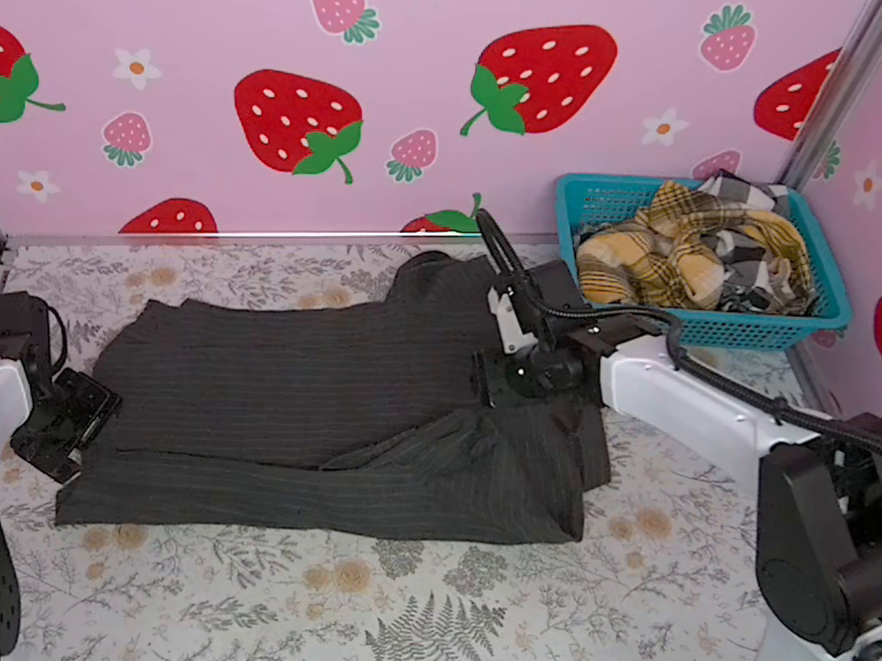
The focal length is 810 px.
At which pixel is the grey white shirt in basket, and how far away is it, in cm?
(753, 281), 100.5 cm
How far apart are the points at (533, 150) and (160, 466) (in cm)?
66.8
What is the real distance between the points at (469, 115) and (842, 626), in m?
0.784
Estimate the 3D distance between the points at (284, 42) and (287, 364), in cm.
41.5
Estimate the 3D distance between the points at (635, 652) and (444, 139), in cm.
69.3
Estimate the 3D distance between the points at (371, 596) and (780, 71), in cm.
85.1
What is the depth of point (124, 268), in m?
1.205
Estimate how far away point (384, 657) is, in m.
0.852
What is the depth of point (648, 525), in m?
0.944
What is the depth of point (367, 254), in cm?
122.4
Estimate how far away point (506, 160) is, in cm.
116.4
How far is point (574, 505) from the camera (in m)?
0.937
